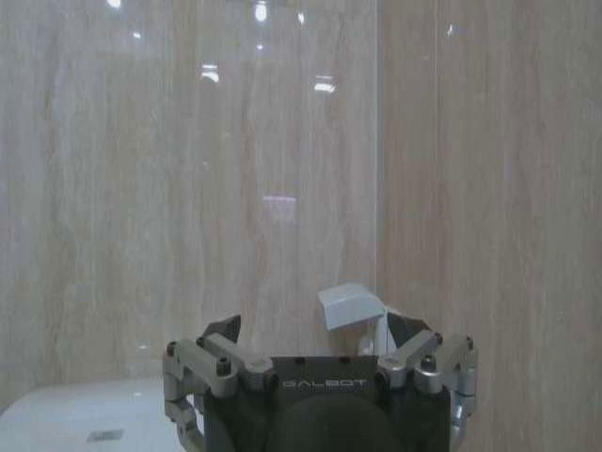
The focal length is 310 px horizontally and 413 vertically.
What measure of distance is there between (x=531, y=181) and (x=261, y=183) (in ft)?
1.545

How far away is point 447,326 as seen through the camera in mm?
420

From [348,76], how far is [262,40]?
0.646ft

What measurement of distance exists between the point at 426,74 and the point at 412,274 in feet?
0.800

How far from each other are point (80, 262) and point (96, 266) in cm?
3.1

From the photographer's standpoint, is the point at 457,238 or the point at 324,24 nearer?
the point at 457,238

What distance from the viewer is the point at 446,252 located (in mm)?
424

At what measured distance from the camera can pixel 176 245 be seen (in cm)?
61.8

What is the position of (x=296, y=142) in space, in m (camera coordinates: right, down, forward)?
(-0.020, -0.139, 0.656)

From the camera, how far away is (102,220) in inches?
23.87

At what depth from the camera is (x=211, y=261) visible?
2.041 feet

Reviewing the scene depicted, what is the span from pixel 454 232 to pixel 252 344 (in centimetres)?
41.2

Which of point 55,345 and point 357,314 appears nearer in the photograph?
point 357,314

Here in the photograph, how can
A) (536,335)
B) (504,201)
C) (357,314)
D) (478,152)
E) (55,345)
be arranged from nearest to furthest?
(536,335), (504,201), (478,152), (357,314), (55,345)

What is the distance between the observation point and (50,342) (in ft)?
1.906

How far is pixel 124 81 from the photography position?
63.0cm

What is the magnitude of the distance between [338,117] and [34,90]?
0.624 metres

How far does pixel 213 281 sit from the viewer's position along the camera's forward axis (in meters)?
0.620

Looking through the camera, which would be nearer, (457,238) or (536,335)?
(536,335)

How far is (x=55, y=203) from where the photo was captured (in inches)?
23.60

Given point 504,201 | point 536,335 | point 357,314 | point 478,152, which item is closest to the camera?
point 536,335

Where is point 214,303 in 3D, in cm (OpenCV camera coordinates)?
(-18.5, 11.3, 61.7)

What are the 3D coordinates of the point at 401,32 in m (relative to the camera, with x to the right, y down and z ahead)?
(0.180, -0.279, 0.577)
